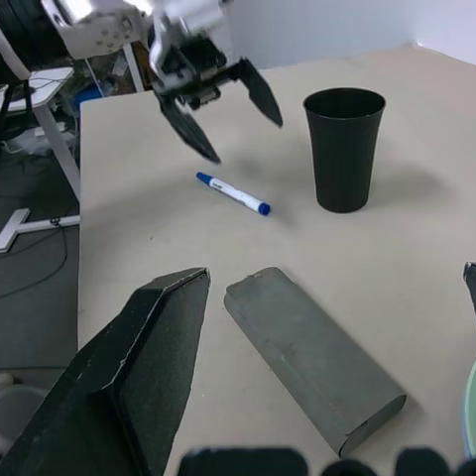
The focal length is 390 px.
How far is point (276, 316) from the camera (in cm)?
28.3
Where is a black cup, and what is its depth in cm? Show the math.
Position in the image: (342, 188)
Endpoints: (325, 208), (347, 88)
Size in the image = √((347 − 325)² + (208 − 88)²) = 122 px
True size ≈ 12.0 cm
Distance from the camera = focal length × true size / size in the image = 390 × 12.0 / 122 = 38.4 cm
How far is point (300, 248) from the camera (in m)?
0.36
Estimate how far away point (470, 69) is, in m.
0.70
